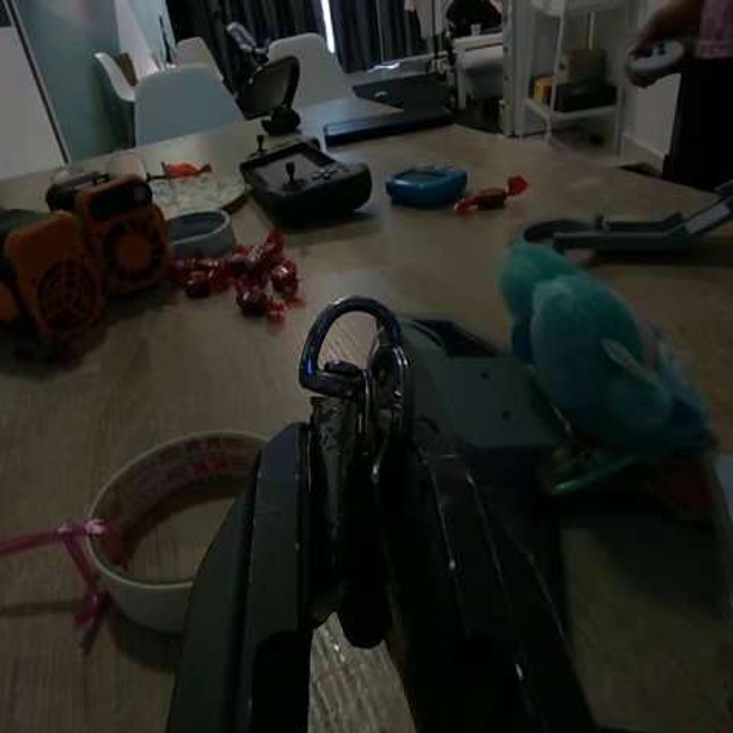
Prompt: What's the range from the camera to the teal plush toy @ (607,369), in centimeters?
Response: Roughly 19.0 centimeters.

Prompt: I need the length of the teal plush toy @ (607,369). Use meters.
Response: Roughly 0.088 meters.

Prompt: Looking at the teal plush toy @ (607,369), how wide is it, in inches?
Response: Roughly 1.5 inches.

